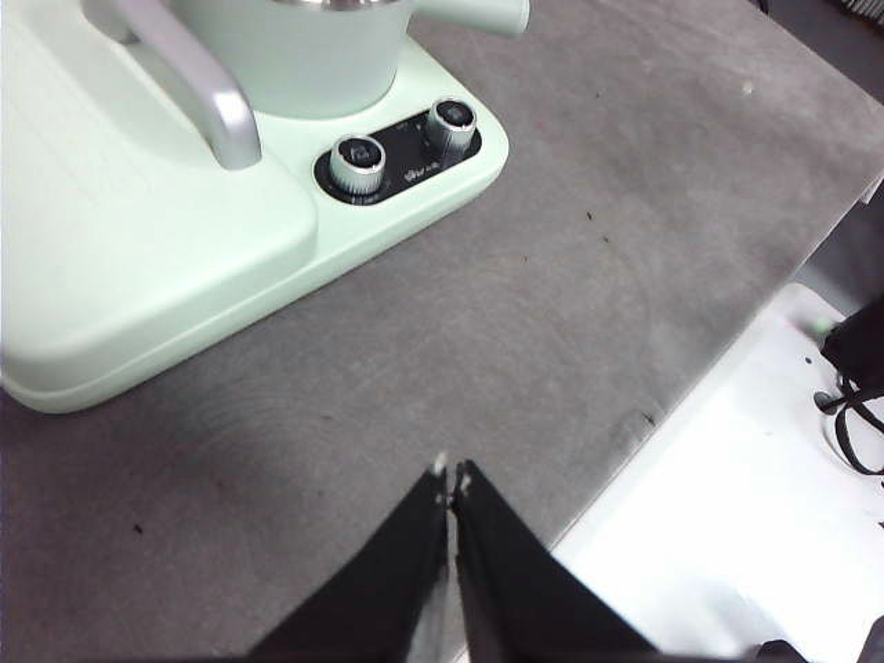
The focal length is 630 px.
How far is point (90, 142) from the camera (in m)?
0.313
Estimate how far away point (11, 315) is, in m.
0.263
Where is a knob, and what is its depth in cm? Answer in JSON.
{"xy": [357, 159], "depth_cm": 37.8}
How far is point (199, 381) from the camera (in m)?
0.358
